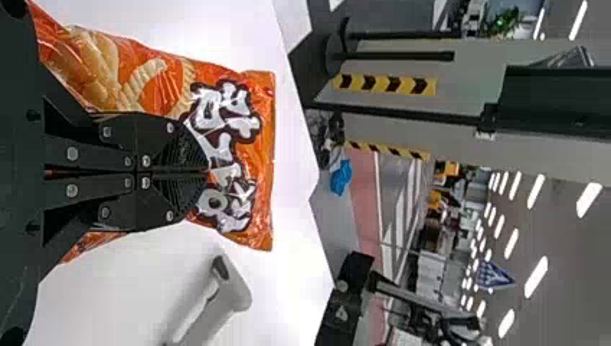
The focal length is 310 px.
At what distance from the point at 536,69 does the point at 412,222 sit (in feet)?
25.256

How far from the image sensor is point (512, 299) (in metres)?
7.232

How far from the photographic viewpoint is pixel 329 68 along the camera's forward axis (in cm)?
239.5

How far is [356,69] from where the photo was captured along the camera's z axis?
2580 millimetres

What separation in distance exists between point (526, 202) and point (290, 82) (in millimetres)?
9380

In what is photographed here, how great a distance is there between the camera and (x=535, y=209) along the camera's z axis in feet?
23.742

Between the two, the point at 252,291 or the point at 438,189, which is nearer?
the point at 252,291

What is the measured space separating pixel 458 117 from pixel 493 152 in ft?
3.679

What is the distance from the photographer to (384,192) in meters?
4.829

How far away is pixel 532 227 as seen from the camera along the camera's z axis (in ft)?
23.682

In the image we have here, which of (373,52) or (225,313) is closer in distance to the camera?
(225,313)

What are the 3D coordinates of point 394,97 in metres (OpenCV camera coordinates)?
(0.689, -0.579, 2.432)

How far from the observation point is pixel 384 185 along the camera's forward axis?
185.89 inches

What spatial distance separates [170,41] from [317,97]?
2060 millimetres

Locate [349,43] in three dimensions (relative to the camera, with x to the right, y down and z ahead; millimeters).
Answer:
(375, -1097, 2677)

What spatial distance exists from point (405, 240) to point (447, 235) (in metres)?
4.888

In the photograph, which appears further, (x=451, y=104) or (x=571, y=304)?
(x=571, y=304)

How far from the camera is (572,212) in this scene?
208.21 inches

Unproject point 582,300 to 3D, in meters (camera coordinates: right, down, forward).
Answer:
(4.117, 1.920, 4.607)

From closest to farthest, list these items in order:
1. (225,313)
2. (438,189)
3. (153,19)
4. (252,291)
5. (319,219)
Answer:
(153,19)
(225,313)
(252,291)
(319,219)
(438,189)

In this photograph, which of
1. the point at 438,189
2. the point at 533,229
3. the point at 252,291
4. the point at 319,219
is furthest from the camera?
the point at 438,189

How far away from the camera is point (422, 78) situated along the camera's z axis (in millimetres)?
2254

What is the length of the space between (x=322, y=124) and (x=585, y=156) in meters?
1.794
